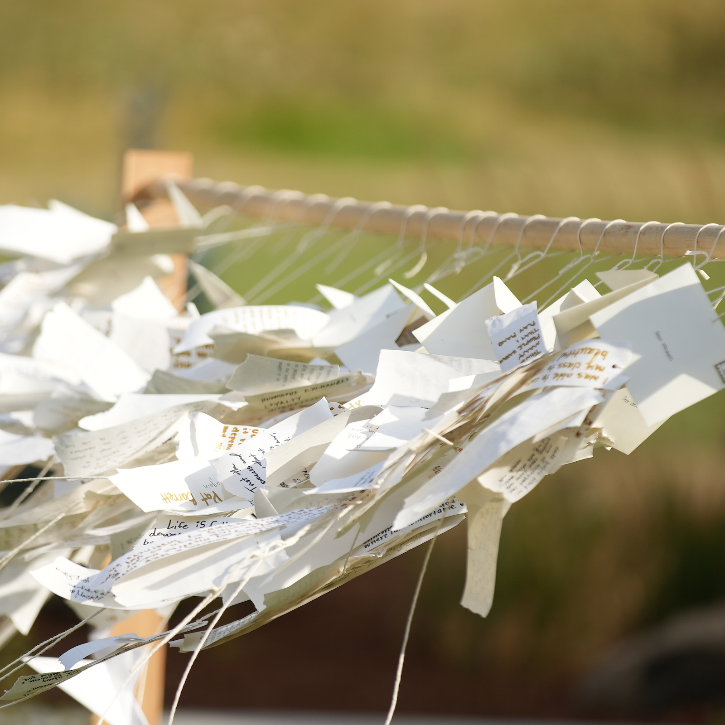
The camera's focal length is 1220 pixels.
How wide do my fingers need to spread to hold the paper tag near [516, 336]? Answer in centimeters.
4.5
Where along the depth axis is the paper tag near [516, 336], counting from the camera? Answer in centimeters.
89.0
What's the camera's distance to the handwritten note near [118, 440]? Answer in centimeters.
102.6
